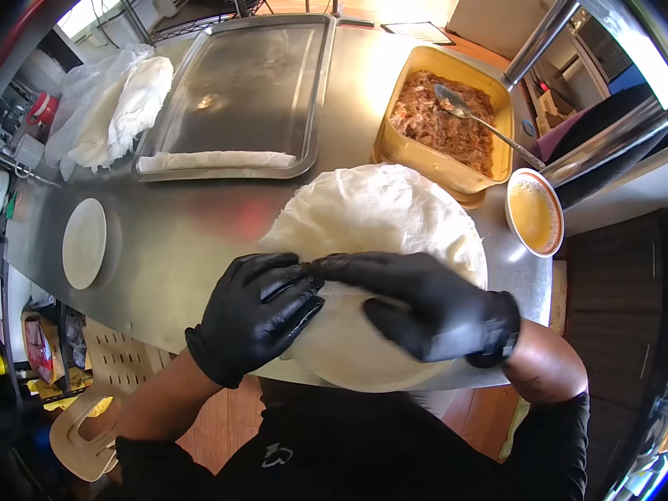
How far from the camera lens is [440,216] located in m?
0.266

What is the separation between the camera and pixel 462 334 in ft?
0.534

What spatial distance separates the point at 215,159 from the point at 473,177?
0.309m

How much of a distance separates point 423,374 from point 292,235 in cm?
21.2

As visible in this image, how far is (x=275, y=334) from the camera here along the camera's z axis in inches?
8.22

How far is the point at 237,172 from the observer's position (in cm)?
30.2

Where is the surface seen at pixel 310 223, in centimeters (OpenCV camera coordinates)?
(-2.4, -2.8, 26.5)

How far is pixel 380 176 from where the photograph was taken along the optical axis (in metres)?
0.270

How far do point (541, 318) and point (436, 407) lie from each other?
0.985 ft

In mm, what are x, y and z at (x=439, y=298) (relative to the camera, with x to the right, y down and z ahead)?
(73, 33, 164)

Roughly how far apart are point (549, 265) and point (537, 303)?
0.066 meters

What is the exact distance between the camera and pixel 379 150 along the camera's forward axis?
301 millimetres

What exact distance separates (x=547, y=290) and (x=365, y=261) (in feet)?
1.084

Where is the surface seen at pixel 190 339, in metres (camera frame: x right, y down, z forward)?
(-0.136, 0.084, 0.205)

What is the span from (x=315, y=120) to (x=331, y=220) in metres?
0.140

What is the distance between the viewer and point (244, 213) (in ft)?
1.428

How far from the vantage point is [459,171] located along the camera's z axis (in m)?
0.251

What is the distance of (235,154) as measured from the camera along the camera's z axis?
0.286 meters
